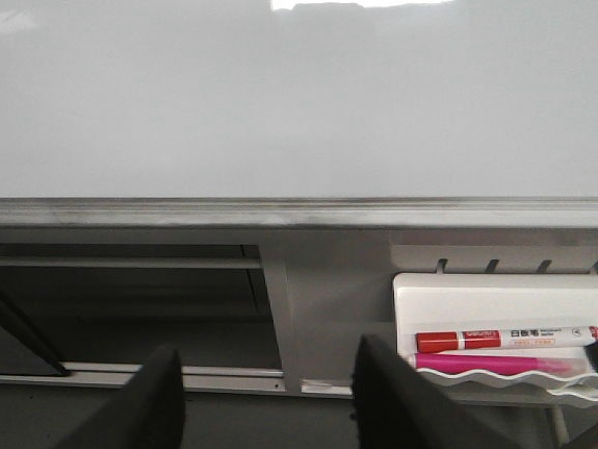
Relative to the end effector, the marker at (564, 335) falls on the right.
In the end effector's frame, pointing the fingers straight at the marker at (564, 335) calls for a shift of 23.8 cm to the right and 14.5 cm down.
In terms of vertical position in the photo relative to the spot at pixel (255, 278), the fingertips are further down.
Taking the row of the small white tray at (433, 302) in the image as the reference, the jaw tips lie below it.
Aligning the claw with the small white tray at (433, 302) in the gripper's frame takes 14.1 cm to the right and 12.9 cm down.
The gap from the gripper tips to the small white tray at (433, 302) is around 34.1 cm.
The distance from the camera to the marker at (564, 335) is 41.1 cm.
